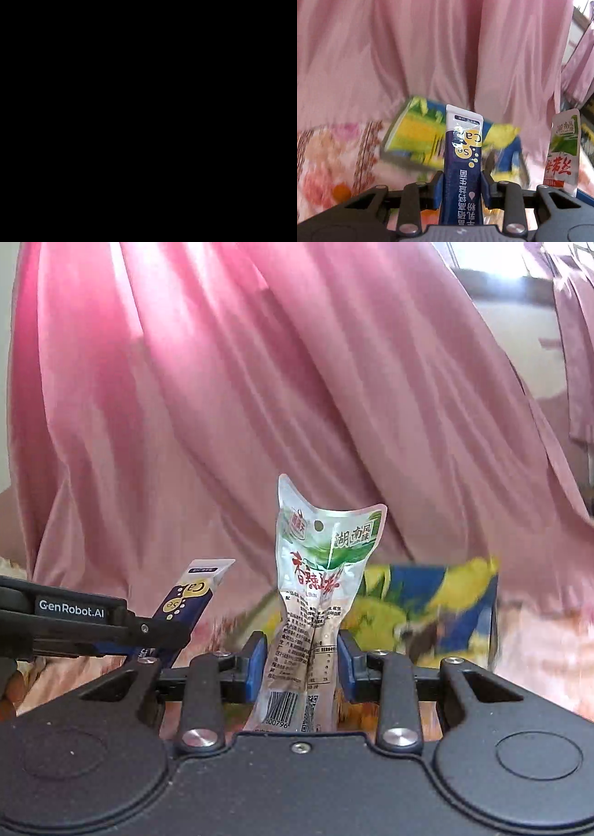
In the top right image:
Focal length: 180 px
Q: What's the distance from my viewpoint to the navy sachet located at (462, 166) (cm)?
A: 13.6 centimeters
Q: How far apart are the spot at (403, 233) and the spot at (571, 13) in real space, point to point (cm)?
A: 63.8 centimeters
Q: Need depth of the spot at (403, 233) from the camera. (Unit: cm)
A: 5.7 centimeters
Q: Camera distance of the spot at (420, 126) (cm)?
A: 48.9 centimeters
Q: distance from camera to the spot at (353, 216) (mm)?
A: 62 millimeters
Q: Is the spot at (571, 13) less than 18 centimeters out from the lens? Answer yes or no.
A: no
